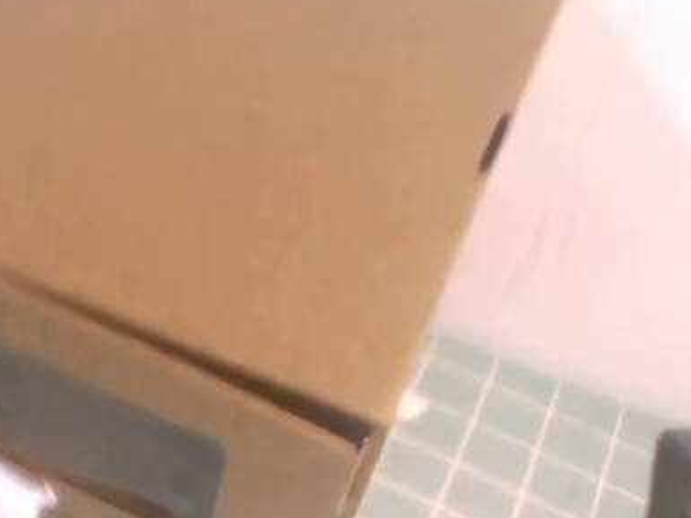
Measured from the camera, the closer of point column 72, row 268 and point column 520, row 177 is point column 72, row 268.
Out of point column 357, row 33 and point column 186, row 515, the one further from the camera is point column 357, row 33.
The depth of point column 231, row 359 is 37.5 cm.
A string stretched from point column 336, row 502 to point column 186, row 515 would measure 7.5 cm.
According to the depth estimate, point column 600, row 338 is 77.8 cm from the camera.
